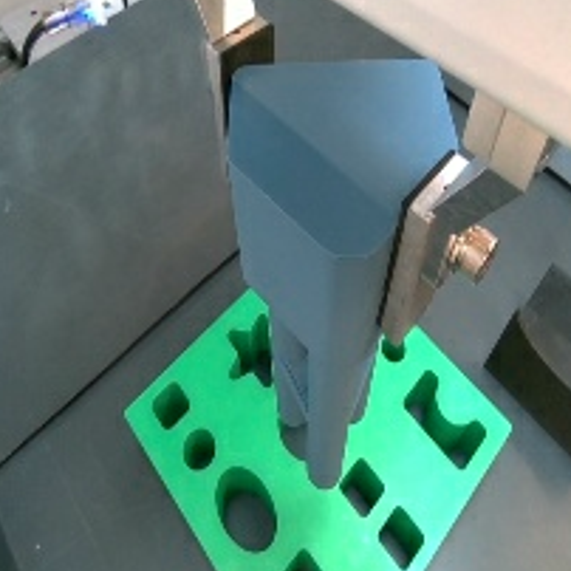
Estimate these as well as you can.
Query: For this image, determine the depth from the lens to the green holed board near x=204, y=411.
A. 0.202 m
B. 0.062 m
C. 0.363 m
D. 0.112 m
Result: C
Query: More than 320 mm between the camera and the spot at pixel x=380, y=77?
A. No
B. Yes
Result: A
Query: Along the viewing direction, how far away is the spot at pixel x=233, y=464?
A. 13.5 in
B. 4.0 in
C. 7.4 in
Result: A
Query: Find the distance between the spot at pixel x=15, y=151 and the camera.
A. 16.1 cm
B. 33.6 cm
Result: B
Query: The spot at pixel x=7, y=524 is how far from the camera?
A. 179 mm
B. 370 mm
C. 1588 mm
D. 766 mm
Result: B
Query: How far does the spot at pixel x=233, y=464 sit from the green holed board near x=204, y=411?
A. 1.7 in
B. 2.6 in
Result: A
